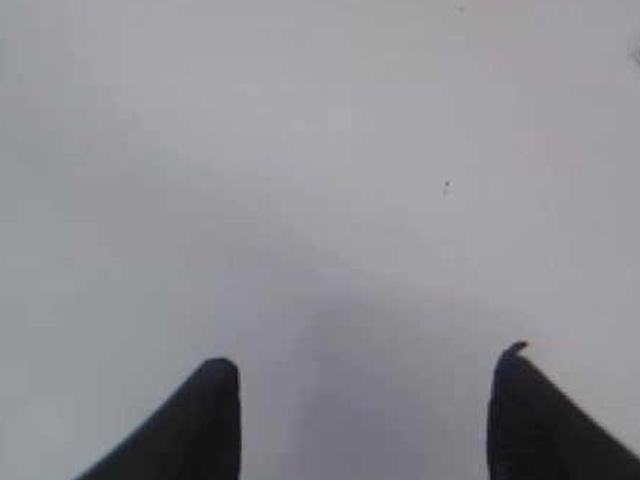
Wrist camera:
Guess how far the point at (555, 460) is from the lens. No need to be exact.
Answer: 9 cm
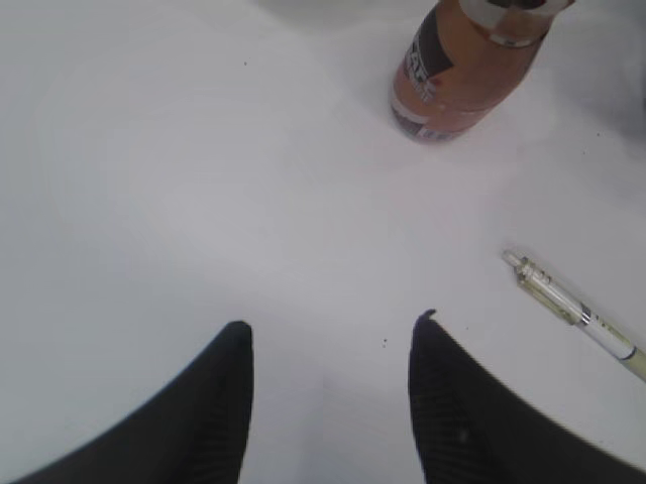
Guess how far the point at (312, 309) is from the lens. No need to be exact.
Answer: 29 cm
